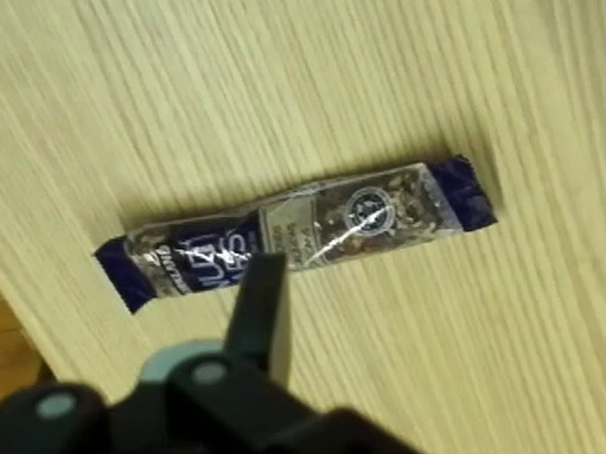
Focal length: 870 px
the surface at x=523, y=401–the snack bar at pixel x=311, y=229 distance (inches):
5.5
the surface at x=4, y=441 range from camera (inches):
4.1
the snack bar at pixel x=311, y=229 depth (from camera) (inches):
13.7
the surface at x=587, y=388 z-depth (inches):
15.6
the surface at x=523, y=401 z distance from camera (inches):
15.9
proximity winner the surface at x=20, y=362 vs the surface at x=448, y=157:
surface at x=448, y=157
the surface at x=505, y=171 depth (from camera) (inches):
13.4
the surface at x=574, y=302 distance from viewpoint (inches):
14.6
